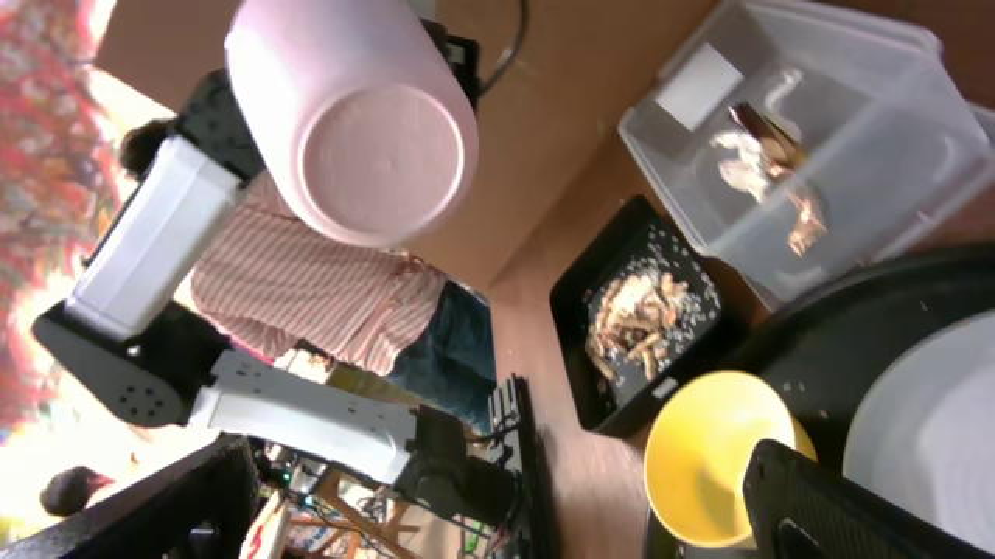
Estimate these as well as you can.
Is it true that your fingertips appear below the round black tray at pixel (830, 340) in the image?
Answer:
Yes.
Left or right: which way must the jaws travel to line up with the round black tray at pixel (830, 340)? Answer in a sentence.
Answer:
From the hand's current position, the round black tray at pixel (830, 340) is to the right.
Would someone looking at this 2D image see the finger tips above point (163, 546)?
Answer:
Yes.
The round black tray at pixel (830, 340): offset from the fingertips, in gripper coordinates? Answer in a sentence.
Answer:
In the end effector's own frame, reaching the round black tray at pixel (830, 340) takes a move of 244 mm right, 121 mm down and 242 mm forward.
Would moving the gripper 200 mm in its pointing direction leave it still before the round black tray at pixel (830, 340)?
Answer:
yes
